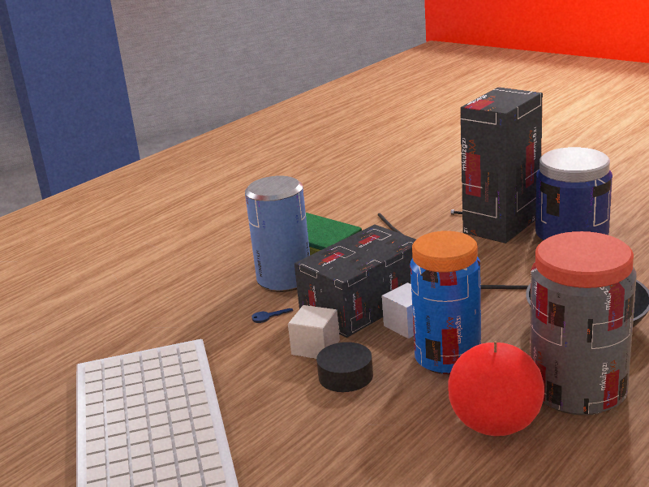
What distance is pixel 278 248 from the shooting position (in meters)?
1.016

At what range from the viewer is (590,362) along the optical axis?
76.2 cm

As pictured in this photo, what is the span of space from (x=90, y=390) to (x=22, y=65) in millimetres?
2747

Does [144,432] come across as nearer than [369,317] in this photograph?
Yes

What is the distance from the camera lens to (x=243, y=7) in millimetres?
4352

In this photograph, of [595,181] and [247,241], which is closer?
[595,181]

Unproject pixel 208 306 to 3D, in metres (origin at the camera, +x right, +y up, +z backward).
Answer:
(-0.133, -0.072, -1.029)

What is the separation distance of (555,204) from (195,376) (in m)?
0.472

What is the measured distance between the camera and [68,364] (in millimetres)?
942

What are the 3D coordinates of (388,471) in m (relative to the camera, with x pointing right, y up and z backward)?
(0.053, -0.190, -0.750)

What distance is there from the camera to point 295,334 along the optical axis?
90.7 cm

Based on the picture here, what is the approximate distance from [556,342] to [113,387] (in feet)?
1.366

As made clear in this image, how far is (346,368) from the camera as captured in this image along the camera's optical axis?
851 mm

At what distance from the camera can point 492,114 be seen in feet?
3.433

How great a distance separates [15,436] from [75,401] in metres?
0.066

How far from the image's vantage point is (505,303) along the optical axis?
97.7 cm

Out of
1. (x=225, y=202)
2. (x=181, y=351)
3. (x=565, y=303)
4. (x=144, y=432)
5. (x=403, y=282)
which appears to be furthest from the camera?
(x=225, y=202)

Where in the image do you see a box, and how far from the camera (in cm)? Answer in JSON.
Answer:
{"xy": [500, 162], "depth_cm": 106.4}
